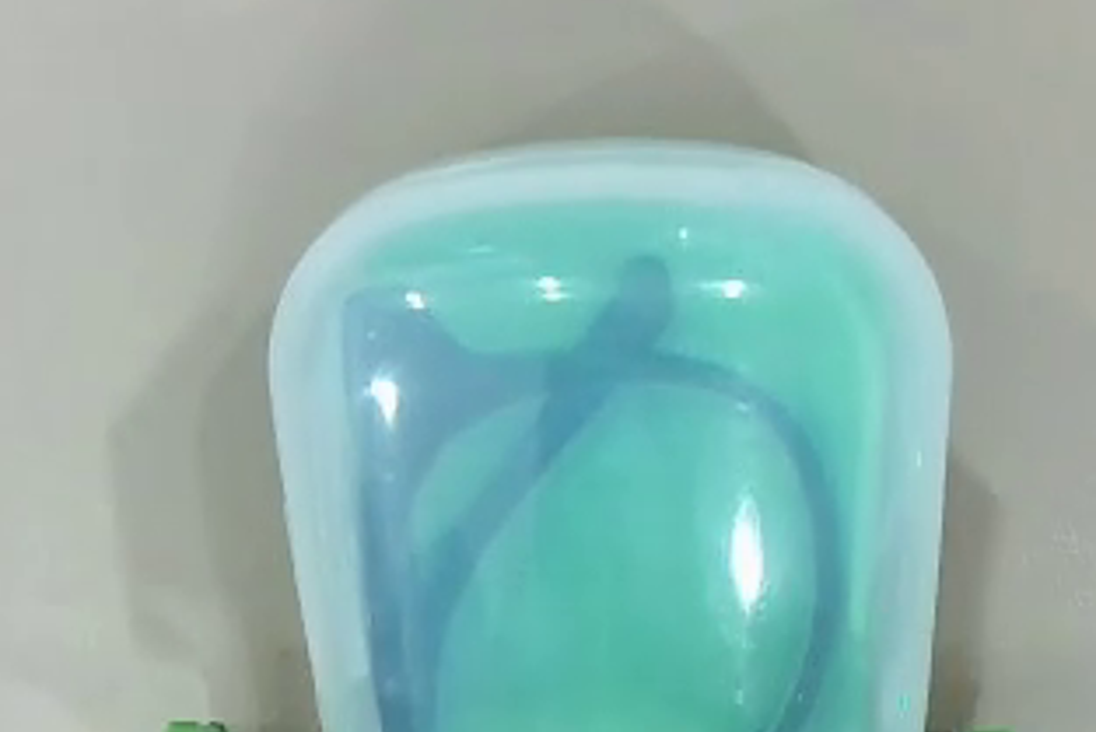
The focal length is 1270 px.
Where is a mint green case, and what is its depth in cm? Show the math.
Pixel: (614, 698)
Edges: (312, 662), (928, 679)
Span in pixels = √((928 − 312)² + (679 − 662)²) = 616 px
Physical span ≈ 6.1 cm
Distance = focal length × physical span ÷ span in pixels = 1270 × 6.1 ÷ 616 = 12.6 cm
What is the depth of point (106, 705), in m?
0.153
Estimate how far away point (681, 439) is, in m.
0.112
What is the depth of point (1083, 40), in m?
0.124
